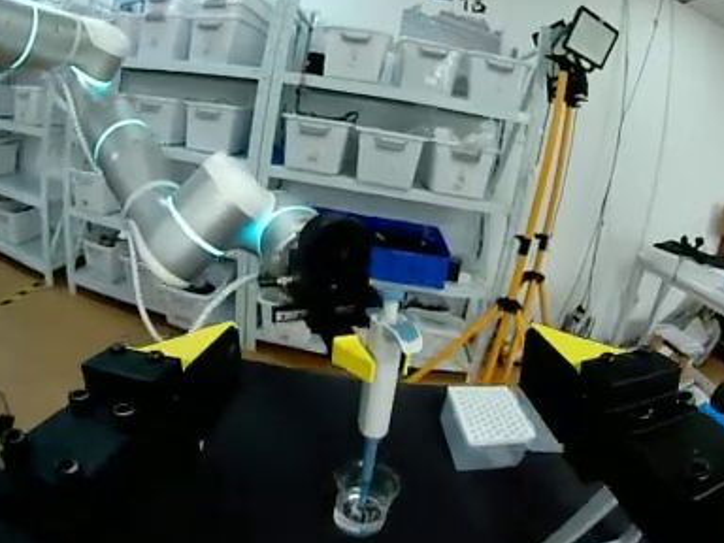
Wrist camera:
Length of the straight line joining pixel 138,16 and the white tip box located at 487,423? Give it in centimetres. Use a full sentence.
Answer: A straight line from pixel 138,16 to the white tip box located at 487,423 would be 218 centimeters long.
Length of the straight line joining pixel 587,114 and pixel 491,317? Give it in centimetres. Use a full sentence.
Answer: A straight line from pixel 587,114 to pixel 491,317 would be 143 centimeters long.
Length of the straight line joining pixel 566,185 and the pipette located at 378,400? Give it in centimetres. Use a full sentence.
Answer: A straight line from pixel 566,185 to the pipette located at 378,400 would be 231 centimeters long.
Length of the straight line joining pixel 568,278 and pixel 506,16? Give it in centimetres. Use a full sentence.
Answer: A straight line from pixel 568,278 to pixel 506,16 would be 171 centimeters long.
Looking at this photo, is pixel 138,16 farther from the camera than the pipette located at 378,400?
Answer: yep
